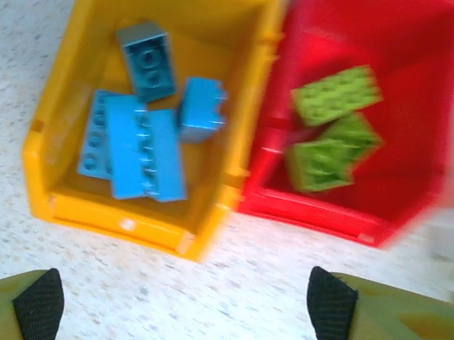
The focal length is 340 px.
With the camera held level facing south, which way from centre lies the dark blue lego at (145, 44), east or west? east
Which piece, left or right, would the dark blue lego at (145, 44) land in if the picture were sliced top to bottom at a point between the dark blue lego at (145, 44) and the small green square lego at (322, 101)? left
